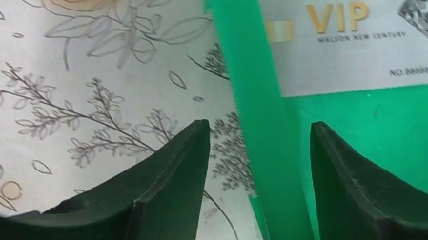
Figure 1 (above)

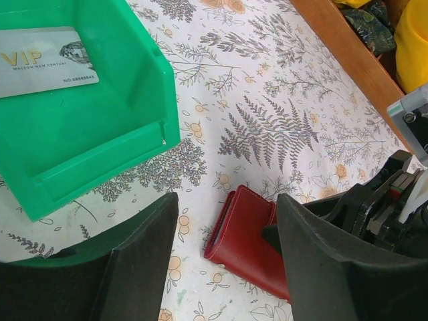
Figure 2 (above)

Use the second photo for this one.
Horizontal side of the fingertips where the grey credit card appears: left
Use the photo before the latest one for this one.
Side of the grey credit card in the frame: right.
